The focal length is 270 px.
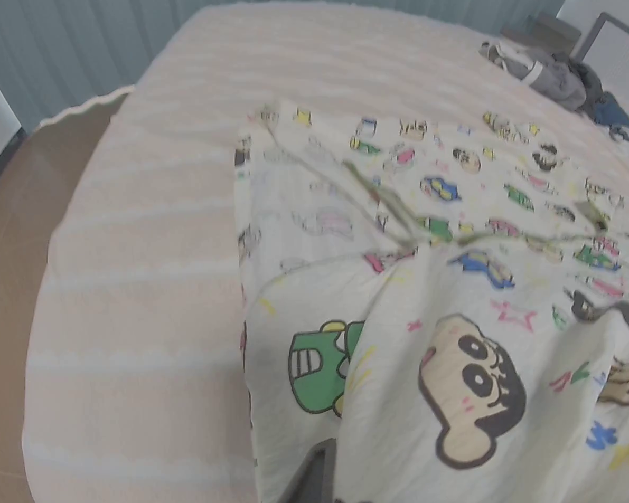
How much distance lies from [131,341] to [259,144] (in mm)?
239

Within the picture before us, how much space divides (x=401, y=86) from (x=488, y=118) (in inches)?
6.22

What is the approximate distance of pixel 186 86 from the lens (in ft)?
1.39

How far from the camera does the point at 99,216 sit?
0.842 feet

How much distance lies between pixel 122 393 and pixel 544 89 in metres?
0.98

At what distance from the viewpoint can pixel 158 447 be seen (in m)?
0.14

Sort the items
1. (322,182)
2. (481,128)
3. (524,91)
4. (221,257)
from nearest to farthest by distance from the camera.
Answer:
(221,257) → (322,182) → (481,128) → (524,91)

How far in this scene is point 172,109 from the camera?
37.7 cm

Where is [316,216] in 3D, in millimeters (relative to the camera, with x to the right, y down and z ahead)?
(1, -32, 248)

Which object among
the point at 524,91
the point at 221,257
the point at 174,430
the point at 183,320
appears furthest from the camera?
the point at 524,91

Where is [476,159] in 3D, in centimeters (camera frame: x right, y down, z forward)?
(20.7, -12.8, 32.0)

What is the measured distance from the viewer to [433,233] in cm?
23.6

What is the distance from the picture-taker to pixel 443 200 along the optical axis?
10.52 inches

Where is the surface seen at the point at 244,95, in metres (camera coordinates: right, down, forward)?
(-0.107, -0.238, 0.390)

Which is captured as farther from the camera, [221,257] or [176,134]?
[176,134]

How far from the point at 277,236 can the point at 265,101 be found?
255 millimetres

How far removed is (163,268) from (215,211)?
7.0 centimetres

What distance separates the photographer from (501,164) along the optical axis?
0.32m

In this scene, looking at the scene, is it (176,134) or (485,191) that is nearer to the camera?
(485,191)

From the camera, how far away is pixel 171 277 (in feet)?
0.70

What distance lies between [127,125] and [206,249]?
0.30 meters

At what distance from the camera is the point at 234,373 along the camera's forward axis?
170 millimetres

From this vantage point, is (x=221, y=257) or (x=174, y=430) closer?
(x=174, y=430)
